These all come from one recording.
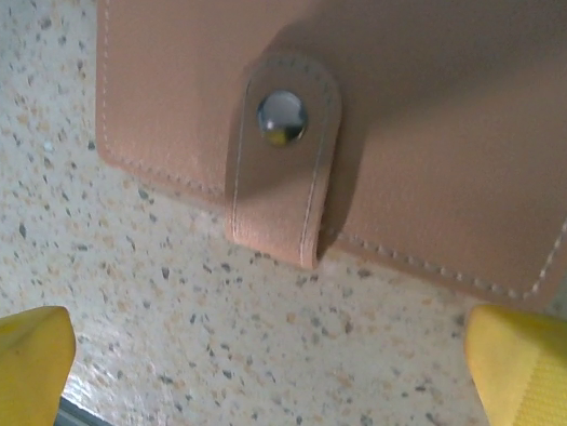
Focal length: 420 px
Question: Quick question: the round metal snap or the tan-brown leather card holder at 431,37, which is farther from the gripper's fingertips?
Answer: tan-brown leather card holder

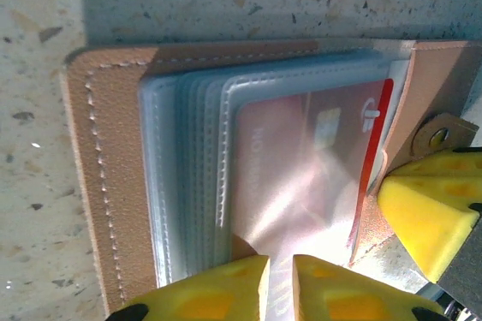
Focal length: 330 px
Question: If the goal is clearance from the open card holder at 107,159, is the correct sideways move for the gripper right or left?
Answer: right

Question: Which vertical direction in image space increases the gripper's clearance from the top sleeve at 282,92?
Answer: down

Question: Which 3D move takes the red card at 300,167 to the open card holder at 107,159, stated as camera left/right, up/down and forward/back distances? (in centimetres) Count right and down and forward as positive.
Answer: -4, 0, -2

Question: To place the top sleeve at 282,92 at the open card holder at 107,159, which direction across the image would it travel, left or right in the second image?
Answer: left

